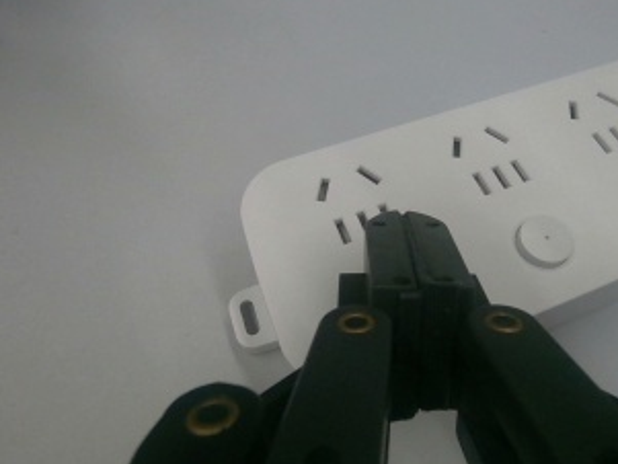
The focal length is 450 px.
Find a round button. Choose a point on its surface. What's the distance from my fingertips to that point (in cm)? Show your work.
Where the fingertips would meet: pixel (387, 249), depth ≈ 11.2 cm
Round button: pixel (545, 239), depth ≈ 11.6 cm
Forward = object depth − fingertip depth = 11.6 − 11.2 = 0.4 cm
Right of the fingertips ≈ 4.2 cm
Down from the fingertips ≈ -0.2 cm
Distance = √(forward² + right² + down²) = √(0.4² + 4.2² + (-0.2)²) = 4.2 cm
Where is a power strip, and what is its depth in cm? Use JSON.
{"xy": [602, 177], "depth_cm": 12.8}
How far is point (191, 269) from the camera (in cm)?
14.5
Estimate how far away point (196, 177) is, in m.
0.162
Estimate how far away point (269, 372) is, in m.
0.130
